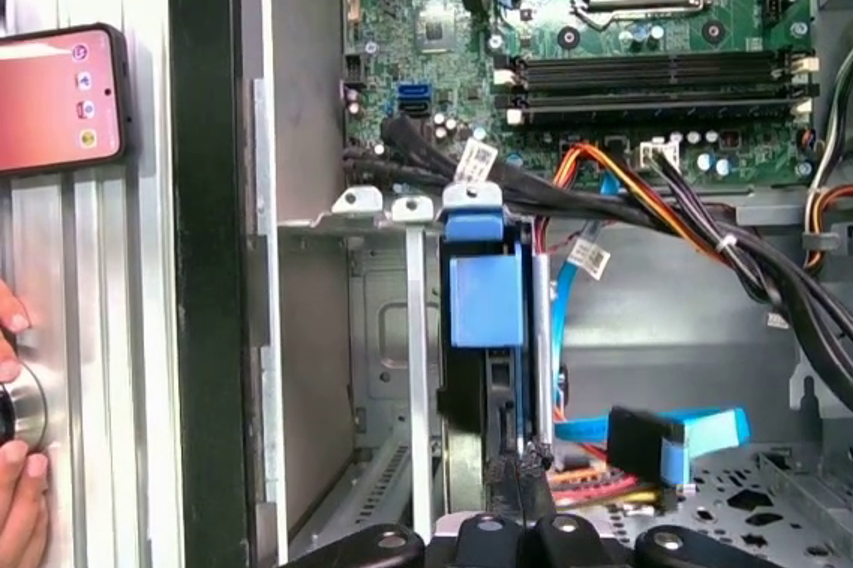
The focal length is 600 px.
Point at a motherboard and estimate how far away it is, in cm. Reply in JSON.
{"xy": [534, 20], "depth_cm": 31.2}
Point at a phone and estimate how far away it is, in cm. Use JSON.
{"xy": [65, 87], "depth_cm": 33.3}
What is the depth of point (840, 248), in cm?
27.3
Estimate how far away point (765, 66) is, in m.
0.30
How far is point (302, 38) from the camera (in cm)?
25.6
